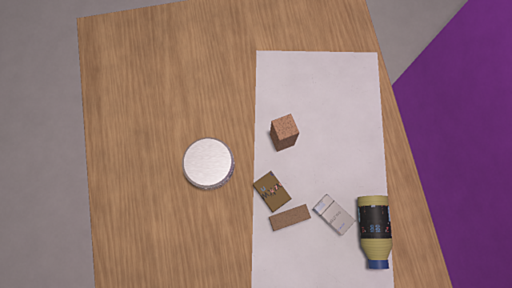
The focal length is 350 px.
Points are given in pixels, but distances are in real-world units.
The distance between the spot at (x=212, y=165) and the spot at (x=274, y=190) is 10.8 centimeters.
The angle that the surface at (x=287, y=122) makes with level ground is 0 degrees.
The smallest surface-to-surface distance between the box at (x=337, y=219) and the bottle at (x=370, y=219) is 0.6 centimeters.
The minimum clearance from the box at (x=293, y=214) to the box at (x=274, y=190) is 0.4 centimeters.
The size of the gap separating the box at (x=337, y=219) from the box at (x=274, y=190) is 3.8 centimeters.
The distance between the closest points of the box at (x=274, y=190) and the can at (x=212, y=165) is 3.8 centimeters.
